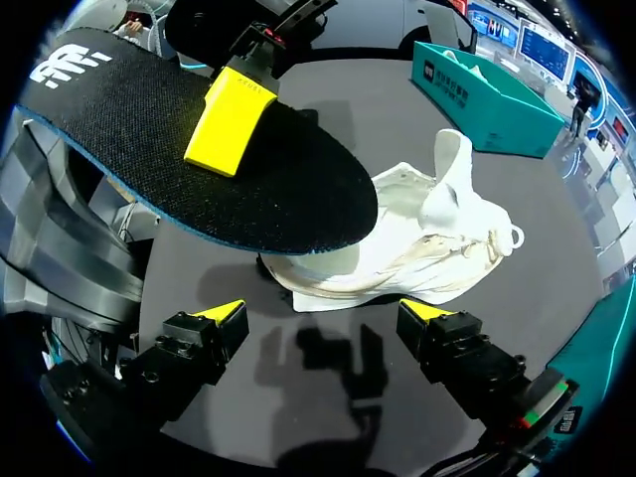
the insole @ x=150, y=168 depth (from camera) (millimeters): 49
the shoe @ x=407, y=249 depth (from camera) (millimeters): 132
pixel x=314, y=330 depth (from camera) (millimeters): 206
